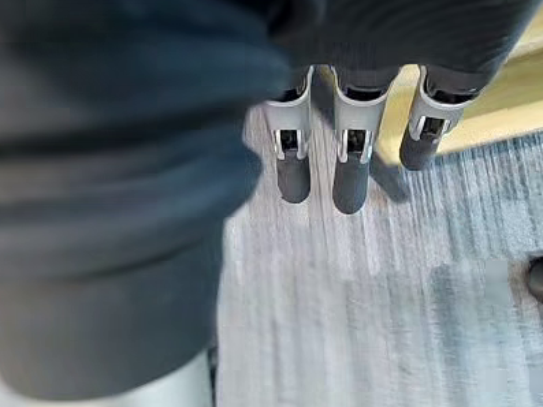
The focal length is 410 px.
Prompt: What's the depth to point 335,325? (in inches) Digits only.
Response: 23.9

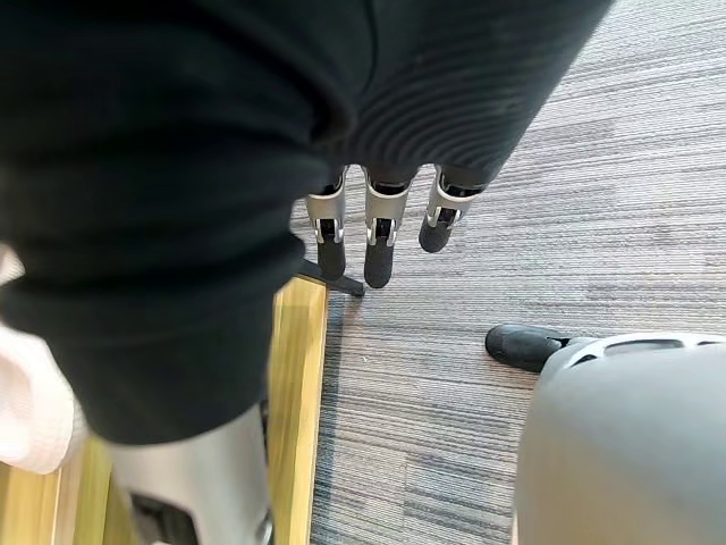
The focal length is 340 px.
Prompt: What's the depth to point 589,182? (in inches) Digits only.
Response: 19.8

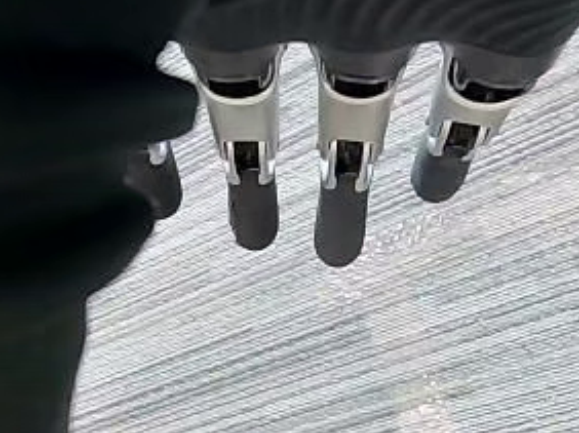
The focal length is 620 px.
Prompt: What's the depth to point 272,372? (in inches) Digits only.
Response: 25.7

